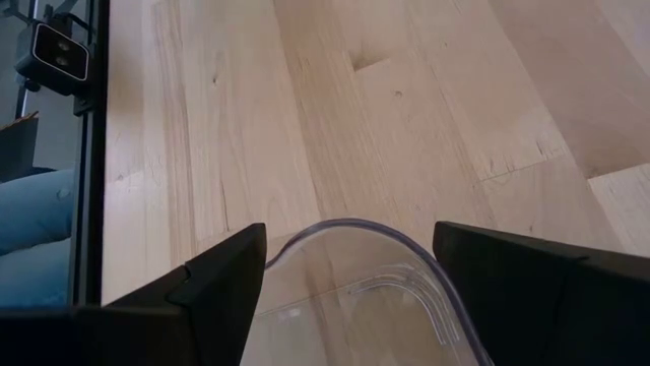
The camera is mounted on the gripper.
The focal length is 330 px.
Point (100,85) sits 32.3cm from the camera.
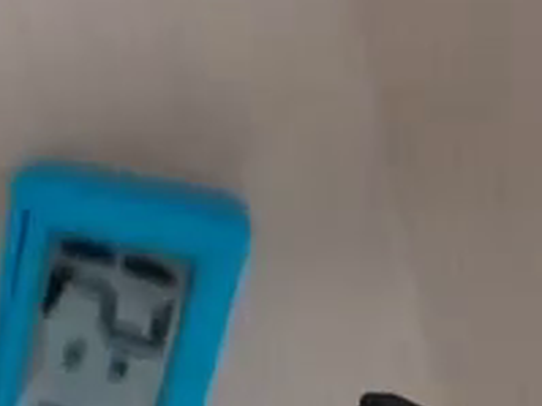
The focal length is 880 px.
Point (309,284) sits 14.8cm from the camera.
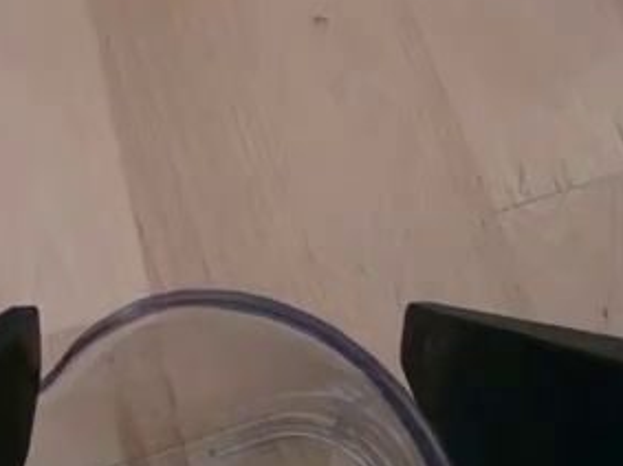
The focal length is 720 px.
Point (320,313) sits 19.6cm from the camera.
